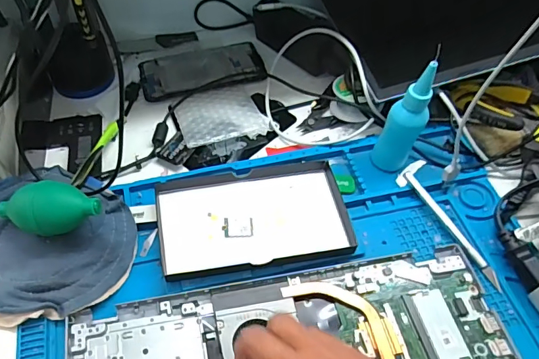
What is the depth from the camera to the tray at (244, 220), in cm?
42.0
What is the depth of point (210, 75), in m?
0.543
